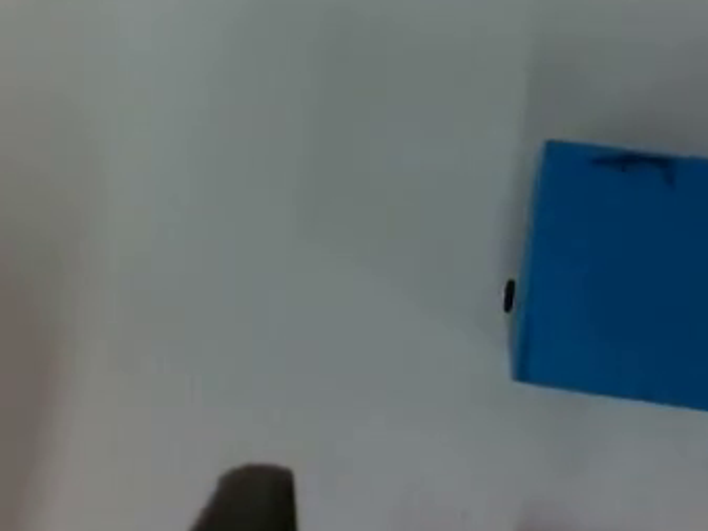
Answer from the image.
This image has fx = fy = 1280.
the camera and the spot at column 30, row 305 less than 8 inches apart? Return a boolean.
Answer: false
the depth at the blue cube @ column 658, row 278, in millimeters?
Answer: Somewhere near 250 millimeters.
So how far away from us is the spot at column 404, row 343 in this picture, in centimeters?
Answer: Close to 30.6 centimeters.
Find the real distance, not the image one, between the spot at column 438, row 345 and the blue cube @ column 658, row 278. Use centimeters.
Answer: About 6.9 centimeters, straight-line.
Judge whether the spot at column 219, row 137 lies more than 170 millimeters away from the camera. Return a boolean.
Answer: true
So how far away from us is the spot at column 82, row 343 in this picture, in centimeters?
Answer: I'd say 31.5 centimeters.
